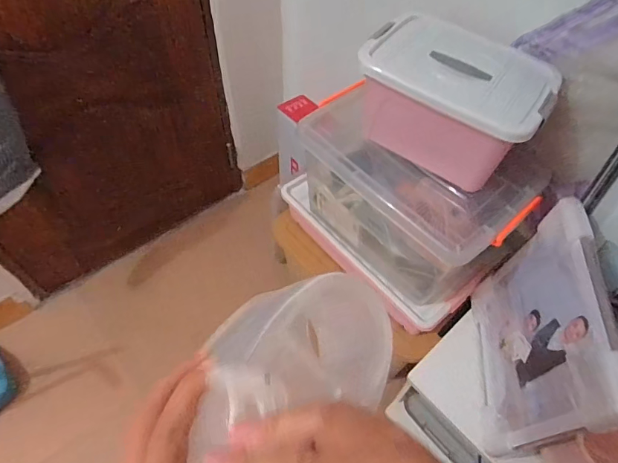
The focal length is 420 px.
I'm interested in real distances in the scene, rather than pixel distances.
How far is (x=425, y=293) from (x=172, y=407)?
0.840m

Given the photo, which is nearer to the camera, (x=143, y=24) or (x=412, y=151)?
(x=412, y=151)

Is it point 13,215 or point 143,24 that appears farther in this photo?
point 13,215

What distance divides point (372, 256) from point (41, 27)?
1.006 metres

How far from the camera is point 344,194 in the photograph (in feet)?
3.305

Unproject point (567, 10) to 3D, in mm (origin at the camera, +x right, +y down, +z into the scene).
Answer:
(498, -424, 778)

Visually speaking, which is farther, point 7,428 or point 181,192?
point 181,192

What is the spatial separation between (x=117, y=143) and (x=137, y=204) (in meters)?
0.248

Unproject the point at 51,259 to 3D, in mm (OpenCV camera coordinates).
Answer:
(-890, 99, 1524)

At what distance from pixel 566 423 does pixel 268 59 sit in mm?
1453

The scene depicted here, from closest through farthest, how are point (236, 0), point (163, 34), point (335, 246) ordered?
point (335, 246) < point (163, 34) < point (236, 0)

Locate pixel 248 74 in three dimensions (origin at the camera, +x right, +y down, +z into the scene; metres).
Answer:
(-0.225, -0.598, 1.623)

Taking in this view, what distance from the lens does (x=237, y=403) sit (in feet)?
0.699

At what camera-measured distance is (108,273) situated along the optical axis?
1595mm

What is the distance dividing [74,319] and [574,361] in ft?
5.223

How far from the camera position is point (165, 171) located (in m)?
1.595

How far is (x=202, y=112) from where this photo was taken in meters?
1.507

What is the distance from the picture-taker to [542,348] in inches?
29.97

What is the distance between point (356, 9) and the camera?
129.1cm

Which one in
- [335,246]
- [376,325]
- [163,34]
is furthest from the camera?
[163,34]

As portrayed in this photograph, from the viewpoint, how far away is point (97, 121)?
1371 millimetres

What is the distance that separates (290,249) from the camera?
1.345 metres

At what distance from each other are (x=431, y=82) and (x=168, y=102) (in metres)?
0.980
